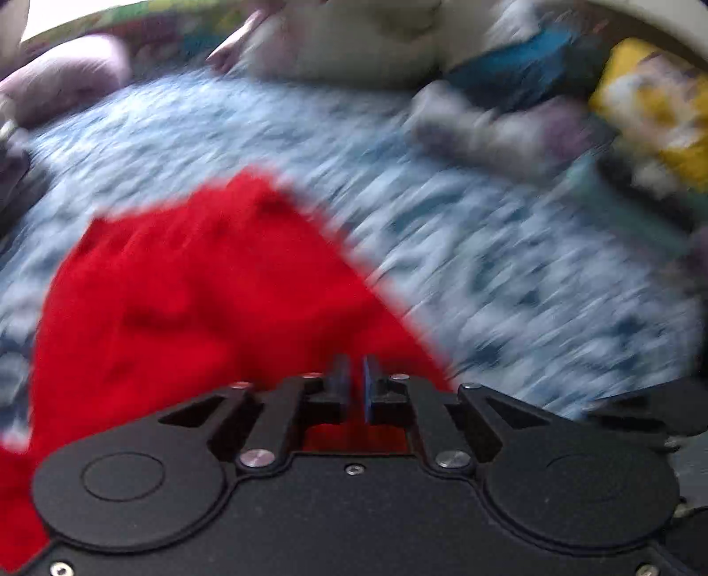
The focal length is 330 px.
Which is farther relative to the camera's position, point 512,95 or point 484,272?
point 512,95

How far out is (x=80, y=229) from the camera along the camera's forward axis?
23.9 cm

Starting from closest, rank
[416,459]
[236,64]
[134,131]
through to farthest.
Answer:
1. [416,459]
2. [134,131]
3. [236,64]

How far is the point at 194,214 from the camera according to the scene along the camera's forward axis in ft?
0.859

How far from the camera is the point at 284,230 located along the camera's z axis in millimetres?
240

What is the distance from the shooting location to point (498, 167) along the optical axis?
0.409 meters

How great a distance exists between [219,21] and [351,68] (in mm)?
1049

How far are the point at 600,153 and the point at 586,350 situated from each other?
26.9cm

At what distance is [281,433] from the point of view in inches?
2.68

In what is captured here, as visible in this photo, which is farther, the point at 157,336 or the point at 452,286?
the point at 452,286

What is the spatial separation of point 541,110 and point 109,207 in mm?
834

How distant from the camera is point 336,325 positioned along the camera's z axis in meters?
0.180

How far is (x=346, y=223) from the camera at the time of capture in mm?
292

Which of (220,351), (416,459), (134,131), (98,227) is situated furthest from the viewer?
(134,131)

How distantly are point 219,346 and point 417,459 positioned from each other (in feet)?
0.464

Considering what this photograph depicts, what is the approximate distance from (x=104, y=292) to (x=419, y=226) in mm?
274

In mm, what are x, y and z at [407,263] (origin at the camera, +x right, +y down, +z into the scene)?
(42, -17, 259)

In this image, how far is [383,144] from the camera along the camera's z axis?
0.469 metres

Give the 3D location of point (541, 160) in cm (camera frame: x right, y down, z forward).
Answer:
(28.2, -18.7, 41.5)

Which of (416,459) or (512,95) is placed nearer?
(416,459)

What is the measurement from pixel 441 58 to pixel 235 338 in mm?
934

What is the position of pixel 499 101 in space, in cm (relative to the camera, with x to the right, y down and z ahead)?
(35.9, -45.4, 66.9)

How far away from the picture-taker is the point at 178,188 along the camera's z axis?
312 millimetres
